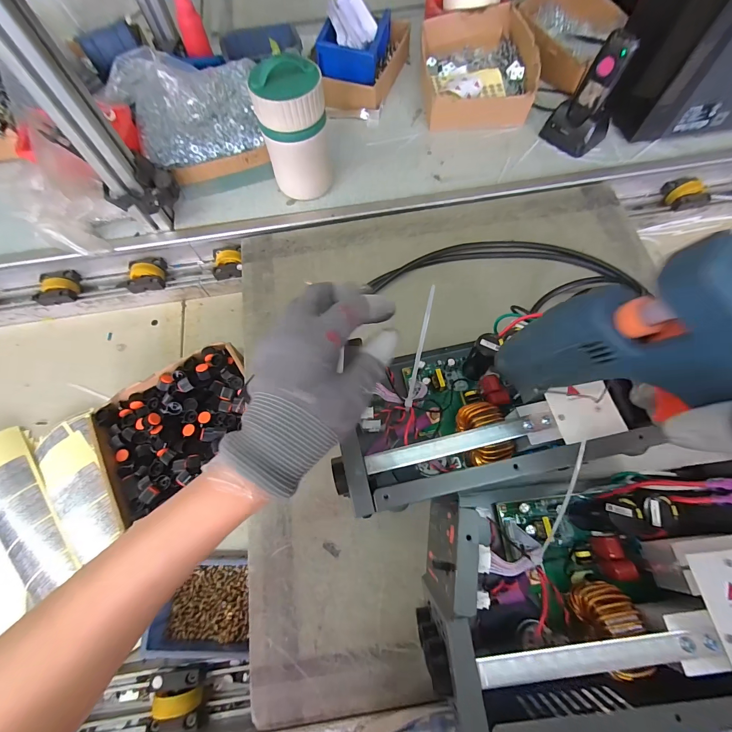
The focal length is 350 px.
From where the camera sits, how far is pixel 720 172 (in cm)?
59.5

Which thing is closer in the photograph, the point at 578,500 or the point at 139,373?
the point at 578,500

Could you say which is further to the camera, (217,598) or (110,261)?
(110,261)

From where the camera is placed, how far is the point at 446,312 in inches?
19.13

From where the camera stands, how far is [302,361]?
0.197 m

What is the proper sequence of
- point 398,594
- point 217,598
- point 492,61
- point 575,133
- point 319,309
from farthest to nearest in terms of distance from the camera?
point 492,61, point 575,133, point 217,598, point 398,594, point 319,309

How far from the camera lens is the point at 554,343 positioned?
0.692 feet

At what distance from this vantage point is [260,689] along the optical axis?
33.6 centimetres

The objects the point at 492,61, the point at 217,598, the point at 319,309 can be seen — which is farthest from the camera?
the point at 492,61

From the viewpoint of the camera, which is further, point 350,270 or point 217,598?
point 350,270

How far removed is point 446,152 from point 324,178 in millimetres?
225

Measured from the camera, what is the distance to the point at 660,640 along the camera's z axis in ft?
0.748

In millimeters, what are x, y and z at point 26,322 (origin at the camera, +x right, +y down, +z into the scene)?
(-565, -72, 577)

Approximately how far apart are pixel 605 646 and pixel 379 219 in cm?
54.4

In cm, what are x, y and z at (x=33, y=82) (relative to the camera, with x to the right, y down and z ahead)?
(-33.9, -29.0, 35.5)

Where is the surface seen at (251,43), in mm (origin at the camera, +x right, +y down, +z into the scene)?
(-214, -605, 650)

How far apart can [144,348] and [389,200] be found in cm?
48.0

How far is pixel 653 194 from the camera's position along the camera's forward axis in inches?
23.88

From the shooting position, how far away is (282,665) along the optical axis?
34.3cm

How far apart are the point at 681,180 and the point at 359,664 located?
853 mm

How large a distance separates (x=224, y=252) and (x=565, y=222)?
53.6cm

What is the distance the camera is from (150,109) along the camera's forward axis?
22.18 inches

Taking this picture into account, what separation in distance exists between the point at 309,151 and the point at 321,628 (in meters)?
0.593
